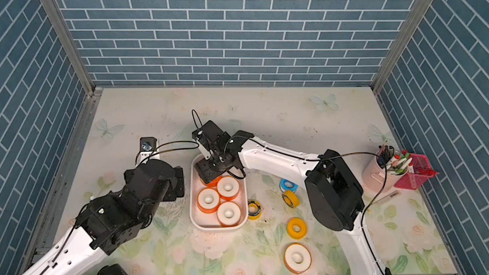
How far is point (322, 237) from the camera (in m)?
0.861
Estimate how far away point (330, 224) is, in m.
0.561
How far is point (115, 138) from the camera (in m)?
1.075
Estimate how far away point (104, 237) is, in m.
0.470
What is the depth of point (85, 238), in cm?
47.2
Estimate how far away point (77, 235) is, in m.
0.474
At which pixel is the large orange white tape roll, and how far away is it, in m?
(208, 199), 0.919 m
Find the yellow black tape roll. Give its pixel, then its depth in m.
(254, 207), 0.908 m
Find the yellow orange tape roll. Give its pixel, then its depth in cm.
(296, 228), 87.4 cm
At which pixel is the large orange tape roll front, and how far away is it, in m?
(298, 259), 0.820 m
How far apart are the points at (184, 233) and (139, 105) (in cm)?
53.9
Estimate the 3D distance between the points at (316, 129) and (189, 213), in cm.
56.0
